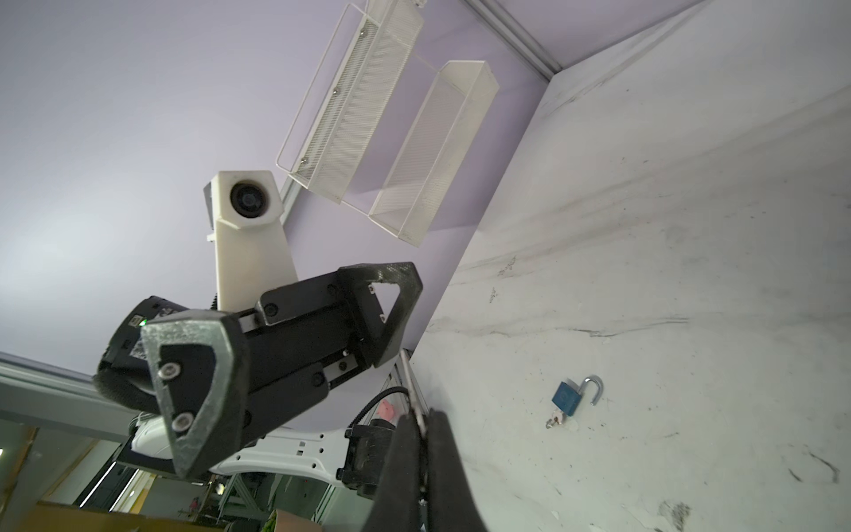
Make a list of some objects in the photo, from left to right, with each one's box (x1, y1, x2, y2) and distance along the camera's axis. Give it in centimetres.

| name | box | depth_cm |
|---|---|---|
| white wire basket | [277, 0, 423, 203] | 59.6 |
| white wire basket | [368, 61, 499, 246] | 62.7 |
| blue padlock | [546, 375, 603, 429] | 33.0 |

